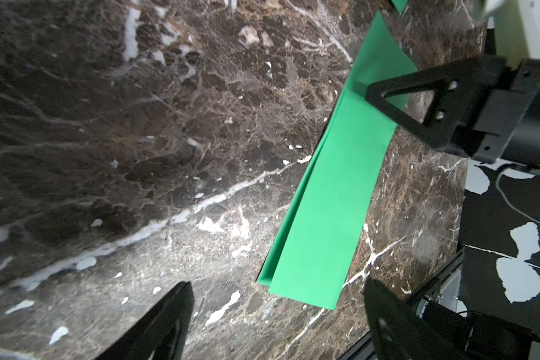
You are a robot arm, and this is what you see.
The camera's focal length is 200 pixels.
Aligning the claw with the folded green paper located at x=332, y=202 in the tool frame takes 6.2 cm to the right and 3.6 cm down.
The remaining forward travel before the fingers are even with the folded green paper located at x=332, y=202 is 11.9 cm.
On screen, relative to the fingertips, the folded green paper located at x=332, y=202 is higher.
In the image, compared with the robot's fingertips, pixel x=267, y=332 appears lower.
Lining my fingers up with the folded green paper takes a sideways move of 6.2 cm to the right.
